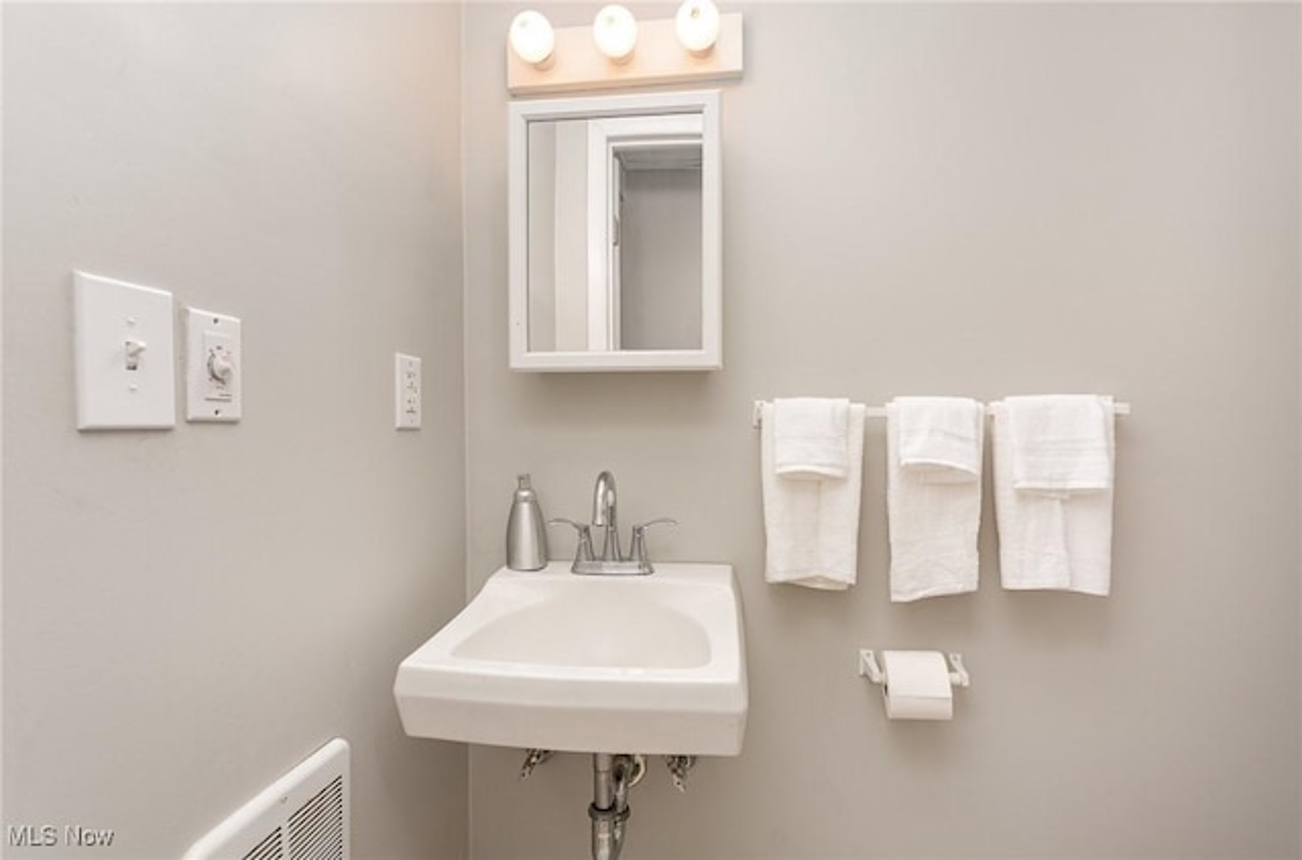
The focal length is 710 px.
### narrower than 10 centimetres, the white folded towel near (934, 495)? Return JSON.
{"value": false}

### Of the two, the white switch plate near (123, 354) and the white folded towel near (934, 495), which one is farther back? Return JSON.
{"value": "white folded towel"}

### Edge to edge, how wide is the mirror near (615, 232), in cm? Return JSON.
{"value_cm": 36.2}

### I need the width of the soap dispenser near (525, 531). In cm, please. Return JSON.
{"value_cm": 6.8}

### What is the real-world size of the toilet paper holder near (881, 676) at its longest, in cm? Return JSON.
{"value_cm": 18.6}

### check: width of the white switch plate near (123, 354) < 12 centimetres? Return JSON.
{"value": true}

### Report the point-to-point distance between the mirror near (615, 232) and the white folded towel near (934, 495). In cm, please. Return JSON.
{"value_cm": 70.2}

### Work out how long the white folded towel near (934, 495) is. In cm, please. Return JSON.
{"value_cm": 33.0}

